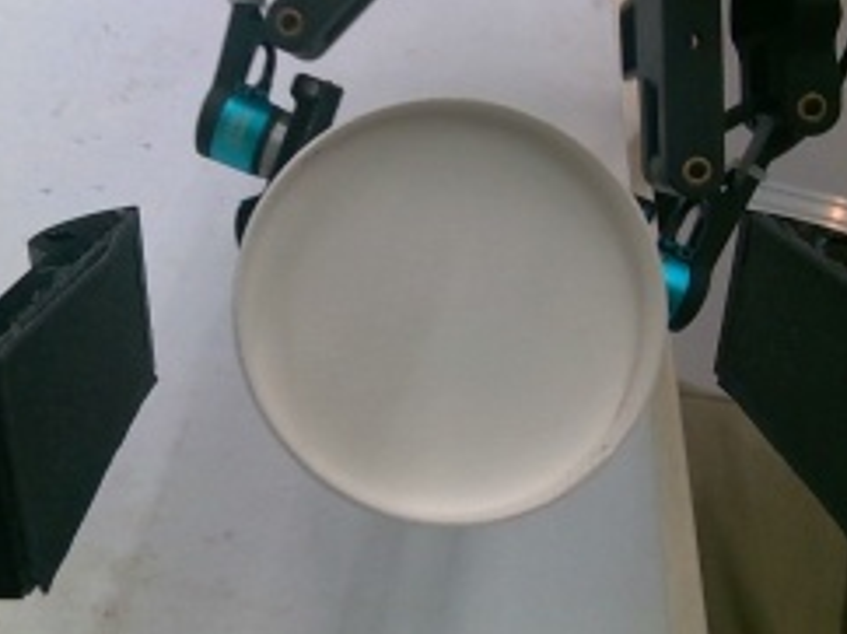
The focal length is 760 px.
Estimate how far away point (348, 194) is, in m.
0.09
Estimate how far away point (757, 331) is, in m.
0.10
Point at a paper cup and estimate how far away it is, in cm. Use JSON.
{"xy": [453, 299], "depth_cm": 9.0}
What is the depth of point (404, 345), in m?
0.09
